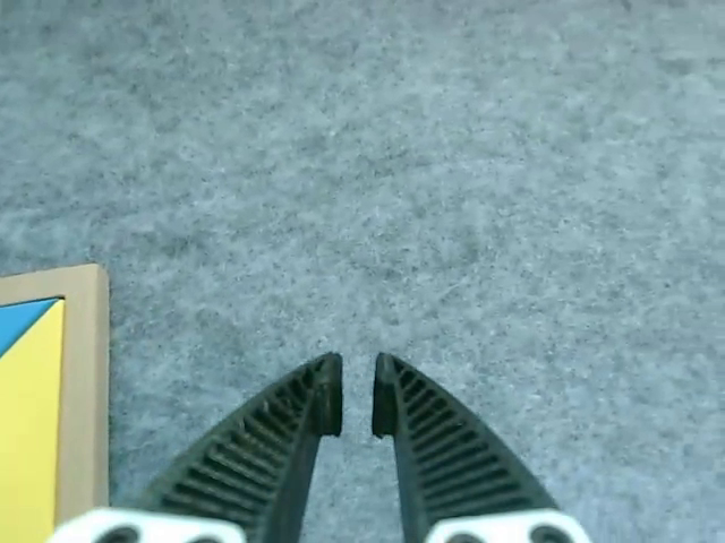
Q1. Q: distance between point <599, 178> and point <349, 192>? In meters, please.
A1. 0.093 m

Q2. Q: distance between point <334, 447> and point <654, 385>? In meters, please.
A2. 0.101 m

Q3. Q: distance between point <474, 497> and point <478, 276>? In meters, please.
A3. 0.100 m

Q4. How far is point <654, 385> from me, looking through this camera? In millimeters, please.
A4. 161 mm

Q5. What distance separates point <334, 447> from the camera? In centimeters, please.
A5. 15.3 cm

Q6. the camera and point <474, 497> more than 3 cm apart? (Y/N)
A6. Y

